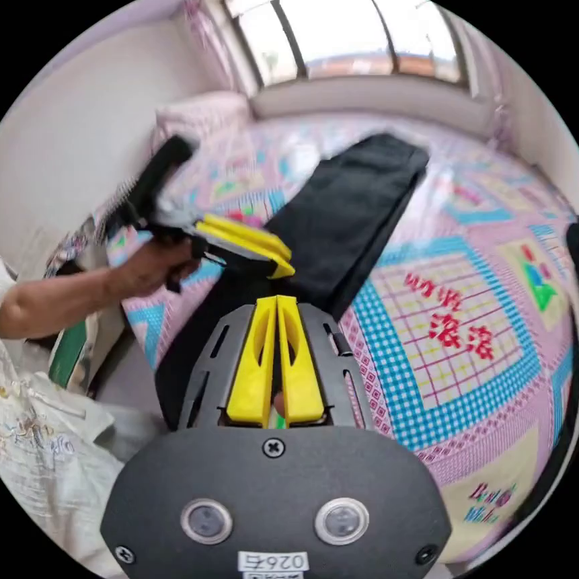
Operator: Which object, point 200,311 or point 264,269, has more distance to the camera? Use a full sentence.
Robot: Between point 200,311 and point 264,269, the greater distance from the camera belongs to point 200,311.
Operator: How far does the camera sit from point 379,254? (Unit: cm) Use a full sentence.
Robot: The depth of point 379,254 is 22.4 centimeters.
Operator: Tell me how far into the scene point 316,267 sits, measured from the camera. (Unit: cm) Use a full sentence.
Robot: From the lens, point 316,267 is about 22.4 centimeters away.
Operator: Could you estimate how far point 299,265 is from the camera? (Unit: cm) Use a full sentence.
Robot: From the viewpoint of this photo, point 299,265 is 23.2 centimeters away.
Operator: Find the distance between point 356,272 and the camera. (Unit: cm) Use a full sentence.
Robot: In this image, the depth of point 356,272 is roughly 21.3 centimeters.
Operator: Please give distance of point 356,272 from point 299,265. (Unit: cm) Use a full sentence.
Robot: Going straight from point 356,272 to point 299,265 covers 6.8 centimeters.
